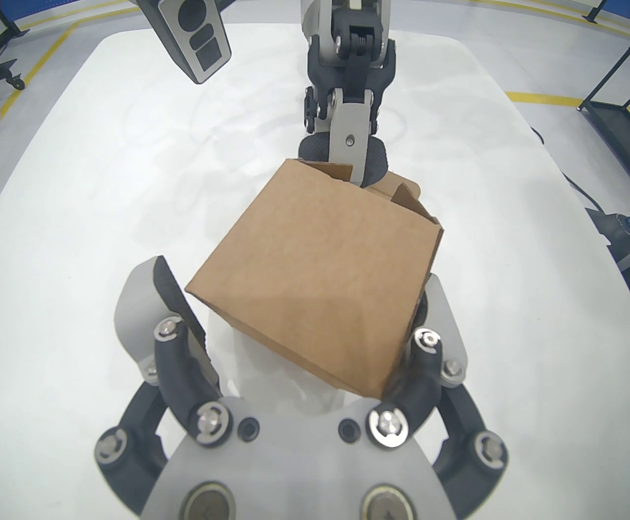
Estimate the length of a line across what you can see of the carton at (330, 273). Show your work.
Physical size ~ 8.3 cm
Edge pixels: (238, 219), (412, 321)
Size in pixels = sqrt((412 - 238)**2 + (321 - 219)**2) = 202 px
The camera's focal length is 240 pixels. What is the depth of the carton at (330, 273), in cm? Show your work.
Distance from the camera = focal length * physical size / size in pixels = 240 * 8.3 / 202 = 9.9 cm
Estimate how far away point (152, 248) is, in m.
0.185
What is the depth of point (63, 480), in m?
0.118
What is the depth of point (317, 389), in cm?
14.7
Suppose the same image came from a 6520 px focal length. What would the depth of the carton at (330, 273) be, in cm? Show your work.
Distance from the camera = focal length * physical size / size in pixels = 6520 * 8.3 / 202 = 267.9 cm
